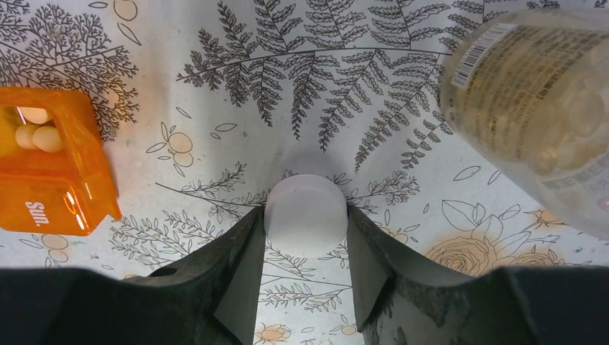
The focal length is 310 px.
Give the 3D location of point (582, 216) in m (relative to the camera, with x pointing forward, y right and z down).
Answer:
(0.068, 0.061, 0.009)

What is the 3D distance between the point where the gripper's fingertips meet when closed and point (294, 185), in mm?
21

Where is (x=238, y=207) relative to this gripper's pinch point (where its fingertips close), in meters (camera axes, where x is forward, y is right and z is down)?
(0.001, -0.032, -0.003)

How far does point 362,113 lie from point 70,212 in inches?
4.93

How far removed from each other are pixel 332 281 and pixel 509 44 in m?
0.137

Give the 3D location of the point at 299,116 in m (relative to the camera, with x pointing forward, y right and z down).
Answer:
(0.129, -0.003, -0.025)

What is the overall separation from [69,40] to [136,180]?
0.061 metres

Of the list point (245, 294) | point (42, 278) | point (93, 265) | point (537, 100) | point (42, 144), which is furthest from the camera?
point (93, 265)

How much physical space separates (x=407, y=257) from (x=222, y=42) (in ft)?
0.323

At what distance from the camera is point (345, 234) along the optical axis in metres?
0.143

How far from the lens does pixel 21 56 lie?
118mm

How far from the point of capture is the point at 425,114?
12.9cm

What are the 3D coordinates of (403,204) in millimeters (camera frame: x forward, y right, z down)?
(149, 46, 14)

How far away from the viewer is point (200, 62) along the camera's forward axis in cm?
11.9

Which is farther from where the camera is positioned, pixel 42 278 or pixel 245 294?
pixel 245 294

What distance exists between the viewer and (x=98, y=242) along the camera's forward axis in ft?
0.529

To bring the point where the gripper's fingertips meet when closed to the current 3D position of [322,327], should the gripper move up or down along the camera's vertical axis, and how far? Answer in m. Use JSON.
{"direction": "down", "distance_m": 0.076}

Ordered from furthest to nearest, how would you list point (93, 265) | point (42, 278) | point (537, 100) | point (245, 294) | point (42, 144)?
1. point (93, 265)
2. point (42, 144)
3. point (245, 294)
4. point (537, 100)
5. point (42, 278)

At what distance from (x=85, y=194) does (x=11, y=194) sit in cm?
2.6

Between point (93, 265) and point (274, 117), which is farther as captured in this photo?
point (93, 265)

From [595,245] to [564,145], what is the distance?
143 mm

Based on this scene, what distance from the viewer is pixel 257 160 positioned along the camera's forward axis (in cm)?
13.9

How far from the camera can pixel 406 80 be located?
0.400ft

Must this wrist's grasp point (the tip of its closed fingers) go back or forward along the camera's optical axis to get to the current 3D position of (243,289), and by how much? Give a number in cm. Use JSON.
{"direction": "back", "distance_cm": 5.2}

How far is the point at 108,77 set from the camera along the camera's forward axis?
122 millimetres

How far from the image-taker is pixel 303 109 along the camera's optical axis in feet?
0.419

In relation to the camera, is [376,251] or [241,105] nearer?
[376,251]
